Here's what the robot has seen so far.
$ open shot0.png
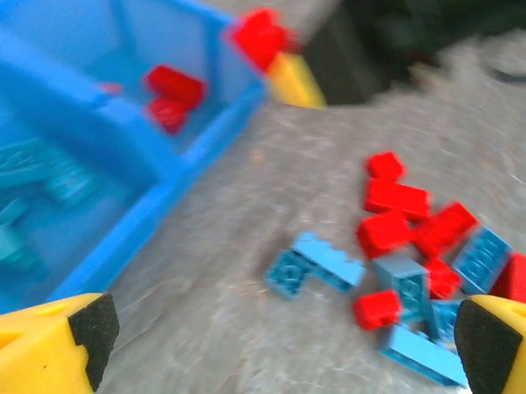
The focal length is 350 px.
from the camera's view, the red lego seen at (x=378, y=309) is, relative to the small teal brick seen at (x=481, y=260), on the left.
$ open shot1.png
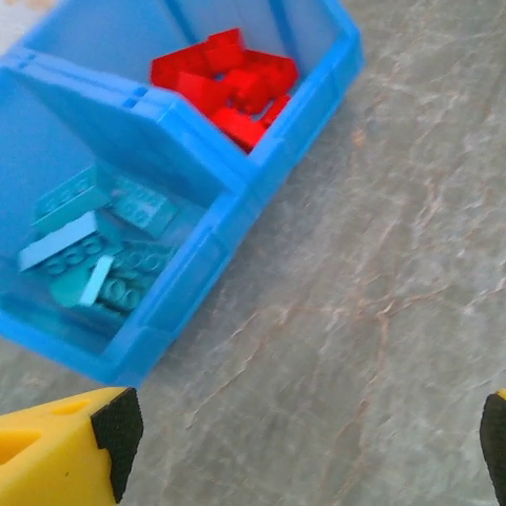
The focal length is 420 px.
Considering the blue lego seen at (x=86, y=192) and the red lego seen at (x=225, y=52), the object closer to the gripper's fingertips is the blue lego.
